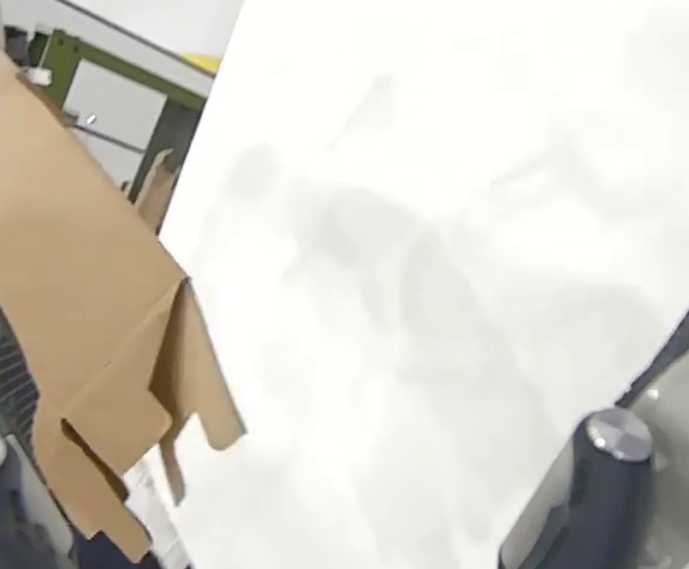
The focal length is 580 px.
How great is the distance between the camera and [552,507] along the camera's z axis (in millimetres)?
74

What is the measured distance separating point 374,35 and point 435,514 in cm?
38.8

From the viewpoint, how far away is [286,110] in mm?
576

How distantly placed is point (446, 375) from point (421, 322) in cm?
4.3

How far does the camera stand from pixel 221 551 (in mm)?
523

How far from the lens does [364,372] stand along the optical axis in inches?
16.77

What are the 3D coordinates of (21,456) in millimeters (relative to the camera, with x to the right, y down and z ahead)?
(-49, 25, 83)

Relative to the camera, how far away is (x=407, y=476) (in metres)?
0.378

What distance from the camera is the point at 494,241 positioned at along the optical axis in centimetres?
35.8

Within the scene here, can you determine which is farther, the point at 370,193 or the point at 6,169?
the point at 370,193

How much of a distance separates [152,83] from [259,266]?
1.834 ft

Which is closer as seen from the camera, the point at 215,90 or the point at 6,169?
the point at 6,169

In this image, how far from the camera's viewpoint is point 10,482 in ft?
0.256

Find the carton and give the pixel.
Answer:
(71, 250)

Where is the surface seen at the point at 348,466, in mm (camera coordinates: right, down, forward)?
(1, 129, 422)

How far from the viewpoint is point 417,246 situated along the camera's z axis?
407 mm

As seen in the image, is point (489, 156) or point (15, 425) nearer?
point (15, 425)

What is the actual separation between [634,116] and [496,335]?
143 mm
